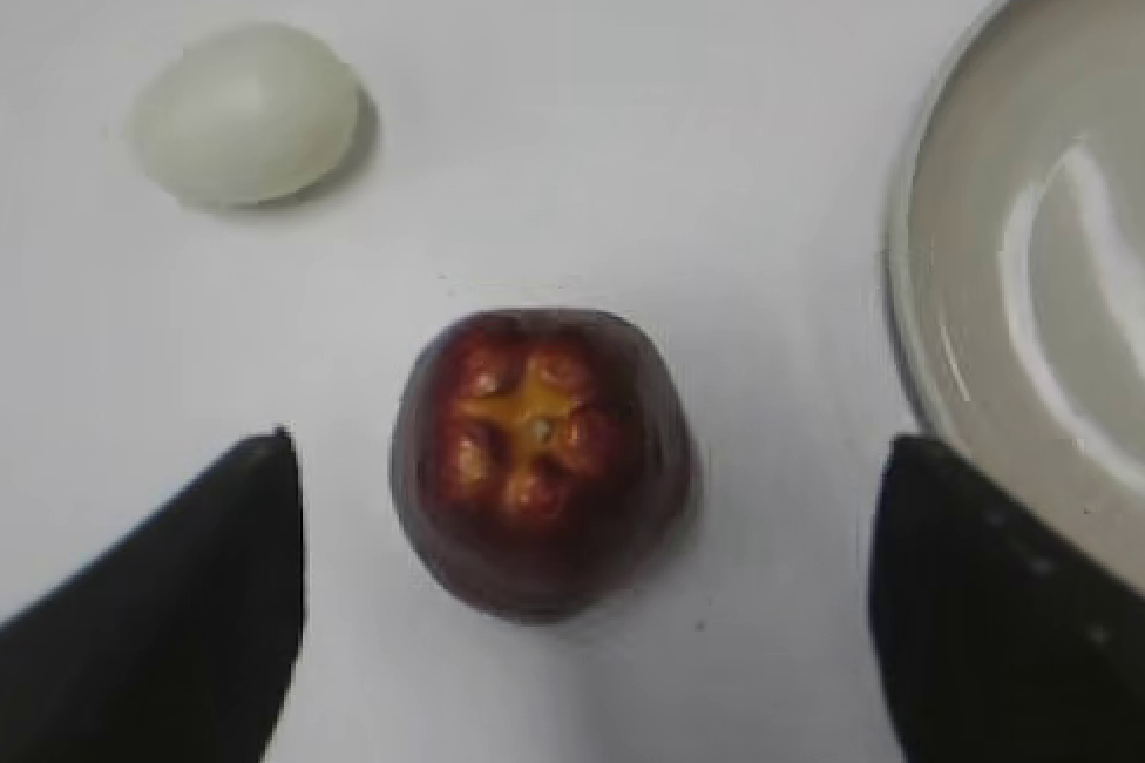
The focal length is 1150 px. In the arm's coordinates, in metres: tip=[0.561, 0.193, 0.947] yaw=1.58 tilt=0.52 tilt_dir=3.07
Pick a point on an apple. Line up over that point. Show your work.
Apple: pixel (540, 444)
Where the gripper would land: (547, 458)
Gap right in the picture ≈ -0.001 m
Gap up in the picture ≈ 0.003 m
Picture right, in the arm's axes = (cos(yaw), sin(yaw)) = (cos(1.58), sin(1.58)) = (-0.009, 1.000)
Picture up, in the arm's axes = (-sin(yaw), cos(yaw)) = (-1.000, -0.009)
Move = gap right × picture right + gap up × picture up = -0.001 × (-0.009, 1.000) + 0.003 × (-1.000, -0.009) = (-0.003, -0.001) m
Target = tip + move = (0.561, 0.193) + (-0.003, -0.001) = (0.558, 0.192) m
Distance to move = √((-0.003)² + (-0.001)²) = 0.003 m
Lined up before the move (within 0.02 m)? 0.003 < 0.02, so yes
